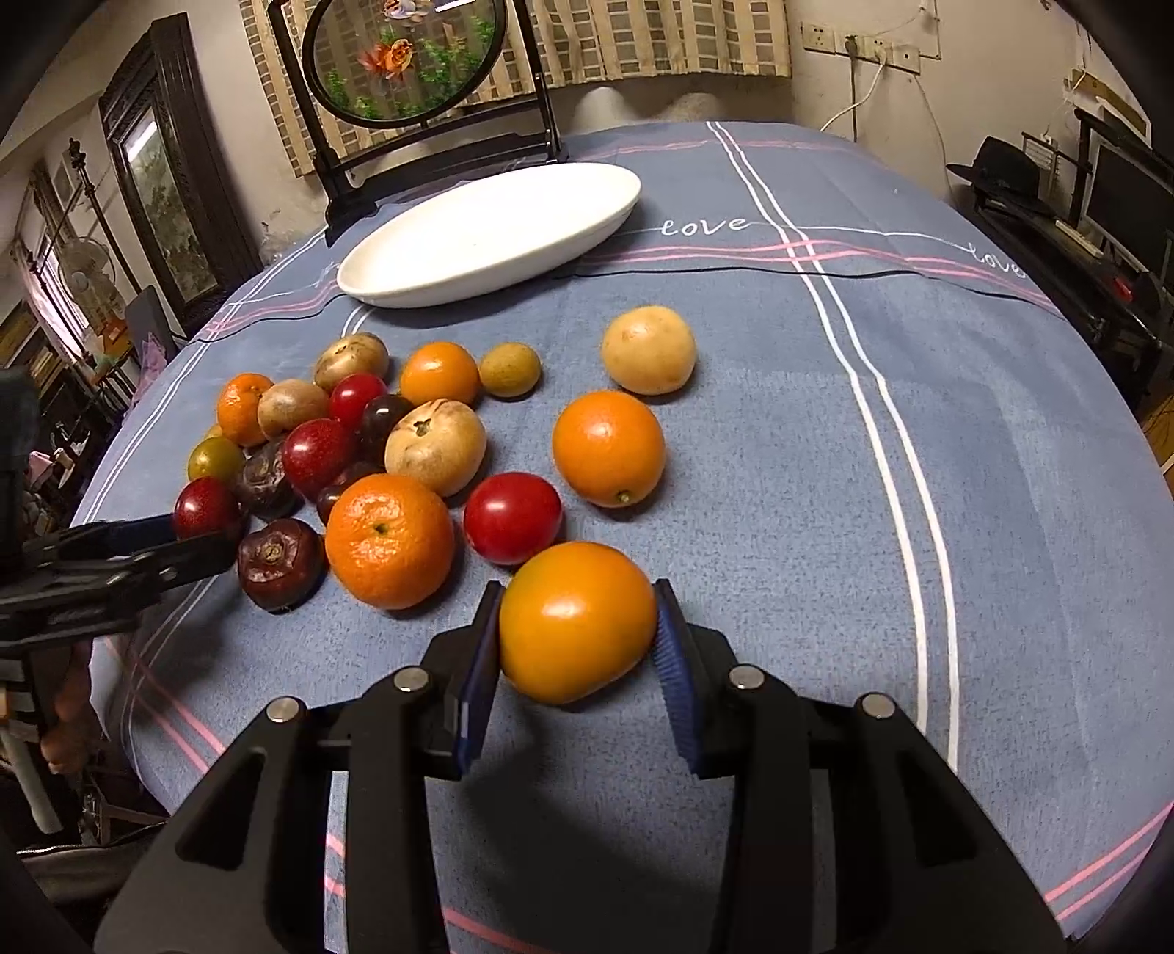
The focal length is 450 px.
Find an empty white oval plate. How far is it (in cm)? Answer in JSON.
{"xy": [491, 227], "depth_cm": 35.3}
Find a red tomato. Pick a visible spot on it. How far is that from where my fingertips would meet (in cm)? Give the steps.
Where the fingertips would meet: pixel (585, 603), depth ≈ 12.9 cm
Red tomato: pixel (513, 515), depth ≈ 13.5 cm
Forward = object depth - fingertip depth = 13.5 - 12.9 = 0.6 cm
Right of the fingertips ≈ -2.2 cm
Down from the fingertips ≈ -2.6 cm
Straight-line distance = √(forward² + right² + down²) = √(0.6² + (-2.2)² + (-2.6)²) = 3.5 cm
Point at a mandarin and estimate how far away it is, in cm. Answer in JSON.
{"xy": [388, 539], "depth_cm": 12.6}
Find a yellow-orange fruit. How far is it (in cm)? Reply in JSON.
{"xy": [577, 624], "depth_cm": 9.5}
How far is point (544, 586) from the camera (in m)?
0.100
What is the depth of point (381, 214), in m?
0.514
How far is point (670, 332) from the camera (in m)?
0.168
